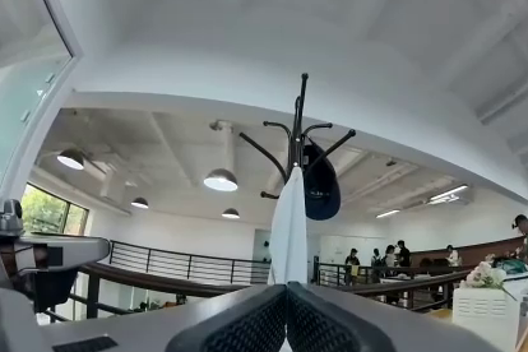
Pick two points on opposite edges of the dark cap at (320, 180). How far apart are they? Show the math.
Physical span ≈ 25.4 cm
Endpoints: (318, 145), (324, 220)
Apparent span = √((324 - 318)² + (220 - 145)²) = 75 px
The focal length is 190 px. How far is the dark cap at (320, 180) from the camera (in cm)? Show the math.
Depth = focal length · physical span / apparent span = 190 · 25.4 / 75 = 64.3 cm
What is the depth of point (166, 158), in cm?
436.6
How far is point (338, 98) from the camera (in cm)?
154.0
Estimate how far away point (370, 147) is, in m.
1.628
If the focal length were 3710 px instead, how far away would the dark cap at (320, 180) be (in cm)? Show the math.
Depth = focal length · physical span / apparent span = 3710 · 25.4 / 75 = 1256.5 cm
